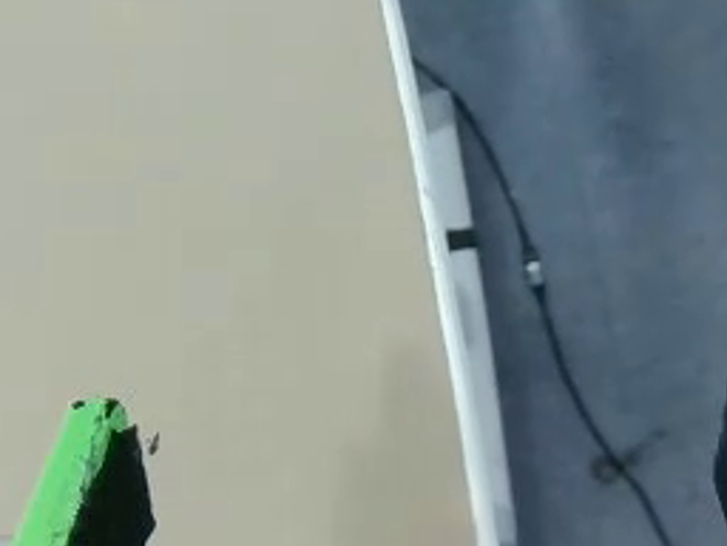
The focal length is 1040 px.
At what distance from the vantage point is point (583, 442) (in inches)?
48.87

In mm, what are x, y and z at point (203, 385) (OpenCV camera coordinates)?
(-45, 33, 294)

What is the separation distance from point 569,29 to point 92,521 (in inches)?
50.03

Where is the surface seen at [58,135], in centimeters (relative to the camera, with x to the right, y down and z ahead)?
(-9.7, -4.4, 31.9)

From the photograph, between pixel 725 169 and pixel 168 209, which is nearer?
pixel 168 209

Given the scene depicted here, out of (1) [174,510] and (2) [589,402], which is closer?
(1) [174,510]

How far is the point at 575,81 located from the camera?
129.3 centimetres

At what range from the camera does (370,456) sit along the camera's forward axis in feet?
0.920

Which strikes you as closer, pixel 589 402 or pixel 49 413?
pixel 49 413

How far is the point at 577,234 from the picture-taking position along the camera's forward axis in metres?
1.269

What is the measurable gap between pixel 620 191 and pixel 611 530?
412mm

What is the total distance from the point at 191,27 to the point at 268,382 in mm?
114

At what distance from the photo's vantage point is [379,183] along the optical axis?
0.293m

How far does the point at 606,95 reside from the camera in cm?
128.2

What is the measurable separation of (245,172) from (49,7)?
0.313 feet

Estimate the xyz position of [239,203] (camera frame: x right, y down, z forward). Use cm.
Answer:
(-3.6, -2.0, 30.1)

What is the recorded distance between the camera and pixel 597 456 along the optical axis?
1236 millimetres

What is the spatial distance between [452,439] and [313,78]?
0.112 metres

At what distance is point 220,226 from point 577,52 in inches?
42.47

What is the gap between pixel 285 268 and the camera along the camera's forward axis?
0.294 meters

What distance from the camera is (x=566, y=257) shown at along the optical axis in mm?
1269
